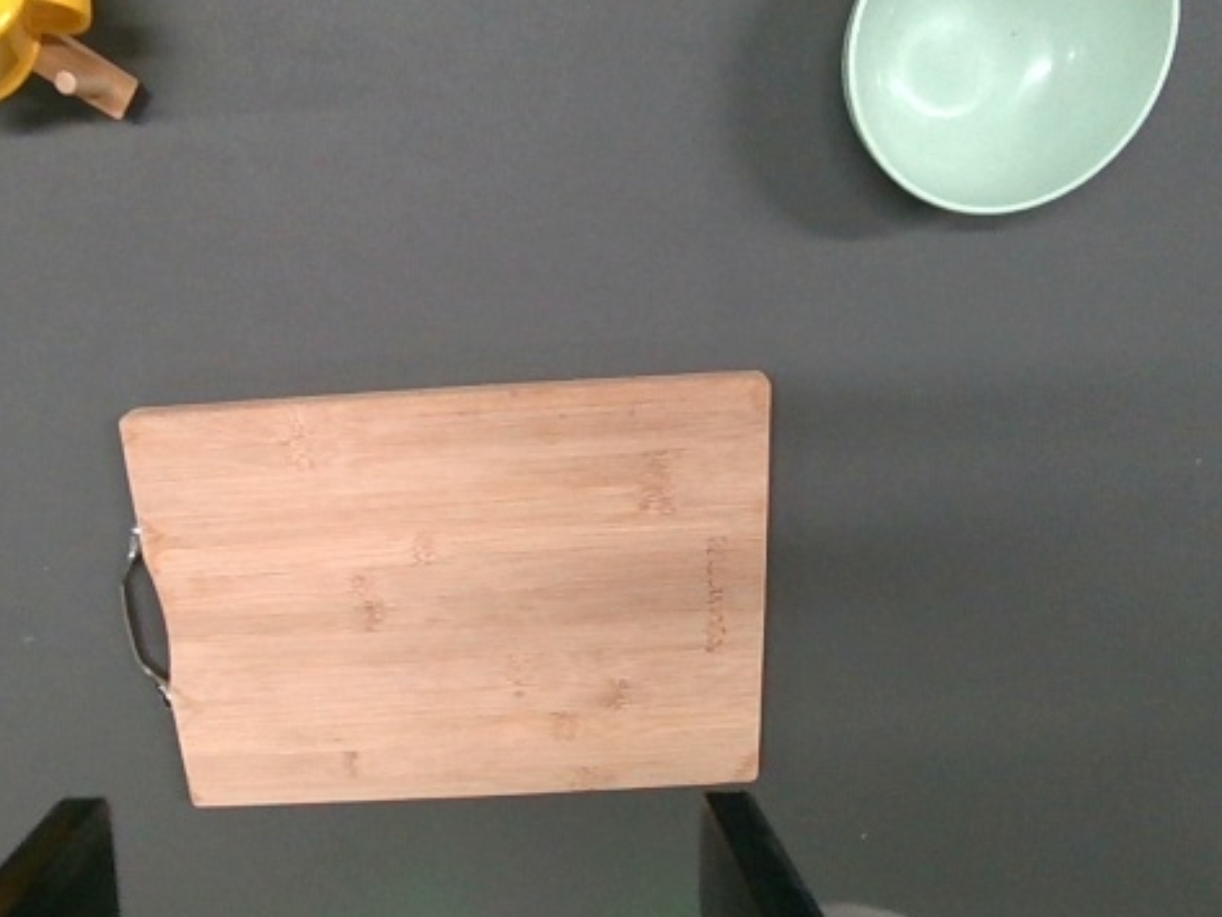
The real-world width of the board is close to 32 cm.
